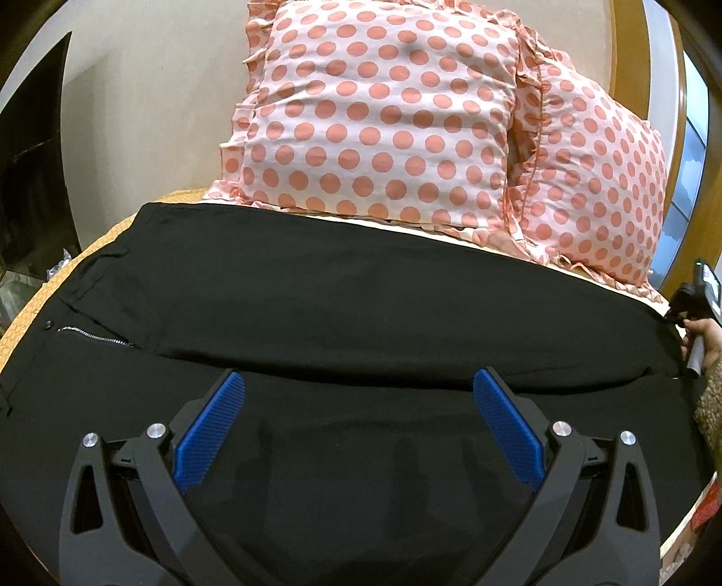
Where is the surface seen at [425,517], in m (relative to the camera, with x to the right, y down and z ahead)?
(0.031, 0.106, 0.098)

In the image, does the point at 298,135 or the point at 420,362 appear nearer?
the point at 420,362

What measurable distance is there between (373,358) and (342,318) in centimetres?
3.8

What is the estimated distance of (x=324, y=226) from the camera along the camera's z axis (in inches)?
12.59

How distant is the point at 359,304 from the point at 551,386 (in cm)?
16.3

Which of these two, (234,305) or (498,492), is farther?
(234,305)

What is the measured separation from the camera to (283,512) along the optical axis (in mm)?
95

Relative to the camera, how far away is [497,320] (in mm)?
212

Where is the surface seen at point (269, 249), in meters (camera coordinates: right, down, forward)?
(-0.087, -0.043, 0.255)

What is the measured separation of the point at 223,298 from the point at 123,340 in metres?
0.093

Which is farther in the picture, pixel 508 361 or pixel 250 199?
pixel 250 199

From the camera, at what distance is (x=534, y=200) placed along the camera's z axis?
0.394 meters

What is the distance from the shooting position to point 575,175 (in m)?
0.328

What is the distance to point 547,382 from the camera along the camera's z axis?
0.551 feet

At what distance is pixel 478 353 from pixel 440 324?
0.119ft

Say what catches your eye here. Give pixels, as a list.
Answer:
- dark screen (32, 158)

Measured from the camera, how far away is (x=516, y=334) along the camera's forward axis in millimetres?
199

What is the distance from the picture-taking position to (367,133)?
1.105 ft
